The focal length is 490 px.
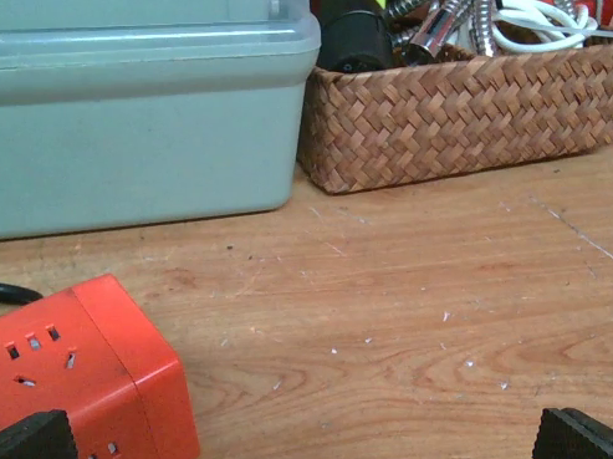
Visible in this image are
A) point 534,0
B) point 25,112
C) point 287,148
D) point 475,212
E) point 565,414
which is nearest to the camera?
point 565,414

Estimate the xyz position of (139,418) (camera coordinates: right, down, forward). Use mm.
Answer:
(-52, 59, 147)

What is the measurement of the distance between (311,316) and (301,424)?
64mm

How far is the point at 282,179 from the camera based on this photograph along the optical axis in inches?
12.19

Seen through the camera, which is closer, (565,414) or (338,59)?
(565,414)

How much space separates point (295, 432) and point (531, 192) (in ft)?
0.862

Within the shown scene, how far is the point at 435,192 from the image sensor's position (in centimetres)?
35.7

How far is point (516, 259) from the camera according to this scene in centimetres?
29.2

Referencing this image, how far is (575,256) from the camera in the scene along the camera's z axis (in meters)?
0.296

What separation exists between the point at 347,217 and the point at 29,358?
8.62 inches

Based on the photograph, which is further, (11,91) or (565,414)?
(11,91)

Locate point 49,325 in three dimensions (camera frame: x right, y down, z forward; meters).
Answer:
(-0.086, 0.032, 0.158)

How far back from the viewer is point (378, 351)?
0.230 m

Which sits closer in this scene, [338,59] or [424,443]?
[424,443]

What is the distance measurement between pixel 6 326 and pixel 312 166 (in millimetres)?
233

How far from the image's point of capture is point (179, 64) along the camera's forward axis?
244 mm

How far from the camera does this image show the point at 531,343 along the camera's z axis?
0.236 meters

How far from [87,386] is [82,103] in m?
0.160

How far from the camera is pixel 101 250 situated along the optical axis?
29.0cm

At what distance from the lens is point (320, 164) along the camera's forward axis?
0.340 m

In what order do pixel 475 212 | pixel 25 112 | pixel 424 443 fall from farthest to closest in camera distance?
1. pixel 475 212
2. pixel 25 112
3. pixel 424 443

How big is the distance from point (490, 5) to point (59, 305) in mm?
342

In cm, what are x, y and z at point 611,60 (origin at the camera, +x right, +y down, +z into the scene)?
(21.7, -12.0, 35.3)
